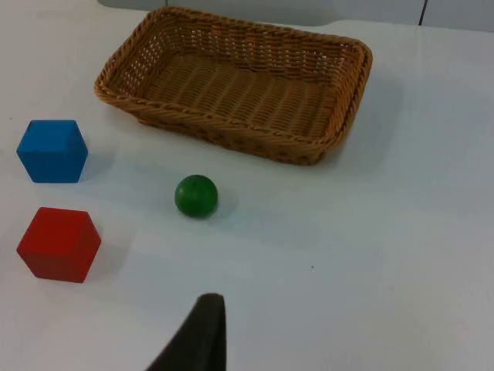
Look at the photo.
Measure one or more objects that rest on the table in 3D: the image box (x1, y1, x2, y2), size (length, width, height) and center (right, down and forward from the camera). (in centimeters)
1. red cube: [17, 207, 101, 283]; [5.1, 4.8, 4.8]; [-16.9, 5.8, 43.6] cm
2. green ball: [175, 175, 218, 218]; [4.0, 3.1, 3.9]; [-5.0, 1.6, 47.6] cm

